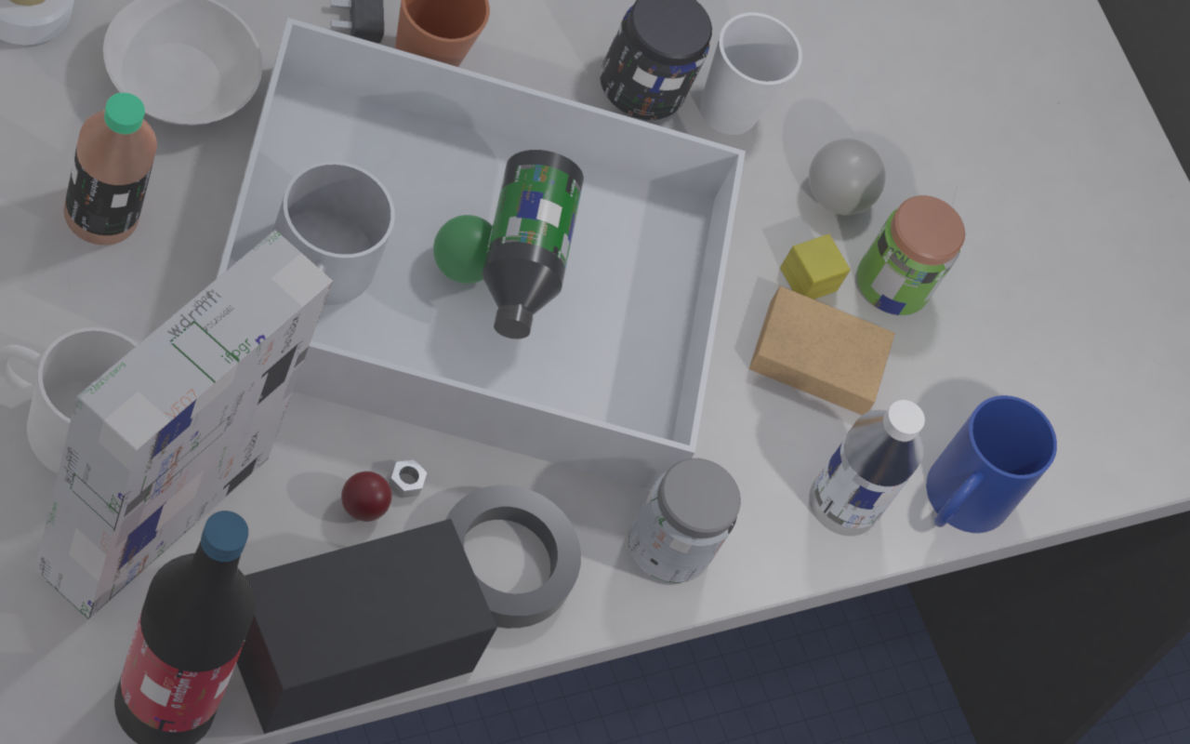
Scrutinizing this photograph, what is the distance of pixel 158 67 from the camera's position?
8.546ft

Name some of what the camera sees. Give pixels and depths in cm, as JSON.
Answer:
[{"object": "block", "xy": [815, 267], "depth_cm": 263.6}, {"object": "box", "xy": [363, 625], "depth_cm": 231.4}]

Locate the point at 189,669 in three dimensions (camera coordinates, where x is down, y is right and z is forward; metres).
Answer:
(0.209, -0.285, 2.186)

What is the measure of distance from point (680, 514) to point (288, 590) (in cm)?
31.7

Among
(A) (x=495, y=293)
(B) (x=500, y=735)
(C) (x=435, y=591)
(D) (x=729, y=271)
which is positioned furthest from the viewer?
(B) (x=500, y=735)

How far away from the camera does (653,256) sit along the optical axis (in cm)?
264.2

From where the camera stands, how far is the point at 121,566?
7.605ft

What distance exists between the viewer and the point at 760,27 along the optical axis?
8.820 ft

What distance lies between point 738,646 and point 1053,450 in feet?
3.058

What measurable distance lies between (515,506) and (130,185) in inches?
15.53

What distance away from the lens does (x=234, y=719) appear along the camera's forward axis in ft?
7.691

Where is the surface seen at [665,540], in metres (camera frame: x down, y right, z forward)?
(0.132, 0.055, 2.440)

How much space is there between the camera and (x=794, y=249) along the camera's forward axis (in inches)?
103.98

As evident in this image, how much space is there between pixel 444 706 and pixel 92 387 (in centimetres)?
121.4

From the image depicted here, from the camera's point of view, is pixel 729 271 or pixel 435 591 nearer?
pixel 435 591

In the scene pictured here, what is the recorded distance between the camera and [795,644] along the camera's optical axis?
3.425m

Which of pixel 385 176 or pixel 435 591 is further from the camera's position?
pixel 385 176

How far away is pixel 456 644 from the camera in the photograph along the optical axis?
233.8 cm
